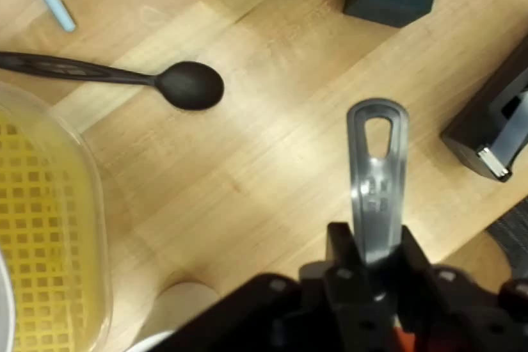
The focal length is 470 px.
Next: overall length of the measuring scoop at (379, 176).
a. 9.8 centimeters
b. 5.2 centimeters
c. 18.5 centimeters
b
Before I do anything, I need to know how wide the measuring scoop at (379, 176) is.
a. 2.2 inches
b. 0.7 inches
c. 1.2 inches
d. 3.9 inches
b
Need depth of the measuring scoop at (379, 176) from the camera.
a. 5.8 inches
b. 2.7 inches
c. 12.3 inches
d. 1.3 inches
a
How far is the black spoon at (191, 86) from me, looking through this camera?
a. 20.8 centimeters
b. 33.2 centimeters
b
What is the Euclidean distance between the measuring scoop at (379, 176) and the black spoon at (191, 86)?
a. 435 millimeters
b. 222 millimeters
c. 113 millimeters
b
